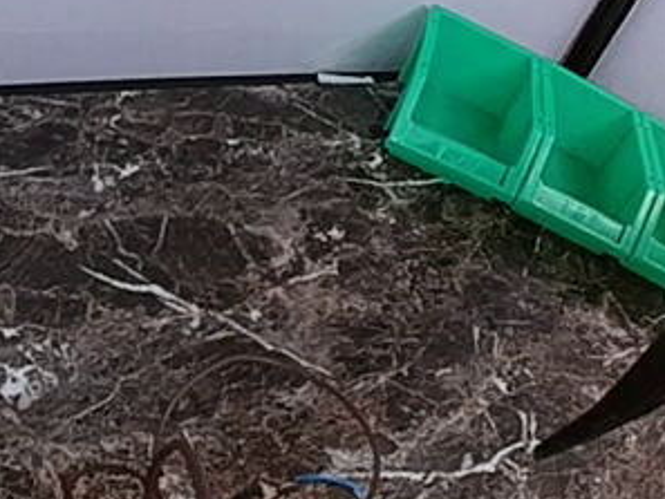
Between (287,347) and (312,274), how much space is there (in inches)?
2.67

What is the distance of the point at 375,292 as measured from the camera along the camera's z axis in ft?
1.796

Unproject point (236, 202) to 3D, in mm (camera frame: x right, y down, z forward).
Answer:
(-70, -34, 553)

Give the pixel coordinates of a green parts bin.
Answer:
[569, 155]

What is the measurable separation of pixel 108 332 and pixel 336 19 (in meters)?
0.393

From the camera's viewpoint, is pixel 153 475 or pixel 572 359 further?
pixel 572 359

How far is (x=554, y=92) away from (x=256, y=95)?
30.3 centimetres

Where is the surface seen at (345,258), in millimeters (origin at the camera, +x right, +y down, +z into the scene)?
(10, 6, 559)

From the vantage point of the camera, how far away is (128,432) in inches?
15.87

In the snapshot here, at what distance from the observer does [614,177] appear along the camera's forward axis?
28.24 inches

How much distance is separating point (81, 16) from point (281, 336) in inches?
11.49

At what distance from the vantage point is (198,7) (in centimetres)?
60.4

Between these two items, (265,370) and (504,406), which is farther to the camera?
(504,406)

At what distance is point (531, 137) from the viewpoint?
629 mm

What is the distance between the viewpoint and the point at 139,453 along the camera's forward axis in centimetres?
39.9

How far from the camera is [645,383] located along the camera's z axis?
0.277m

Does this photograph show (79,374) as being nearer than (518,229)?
Yes

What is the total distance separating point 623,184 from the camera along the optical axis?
697mm
